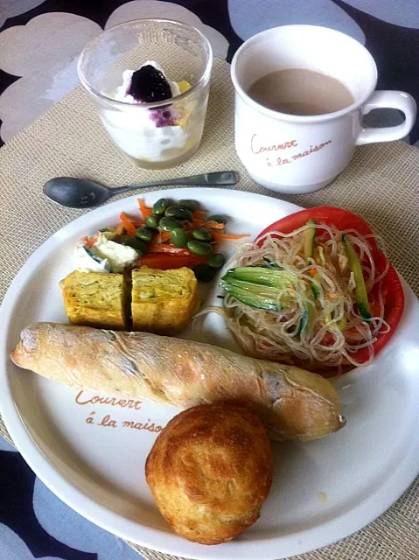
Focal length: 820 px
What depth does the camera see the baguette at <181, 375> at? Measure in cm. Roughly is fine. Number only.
42

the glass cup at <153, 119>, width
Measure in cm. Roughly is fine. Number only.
8

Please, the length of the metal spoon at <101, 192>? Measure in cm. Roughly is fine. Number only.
12

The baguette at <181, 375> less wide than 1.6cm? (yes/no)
No

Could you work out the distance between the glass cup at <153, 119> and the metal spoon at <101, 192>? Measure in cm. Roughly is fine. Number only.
6

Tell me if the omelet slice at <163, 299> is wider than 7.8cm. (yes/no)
No

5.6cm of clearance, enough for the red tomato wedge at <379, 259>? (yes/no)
No

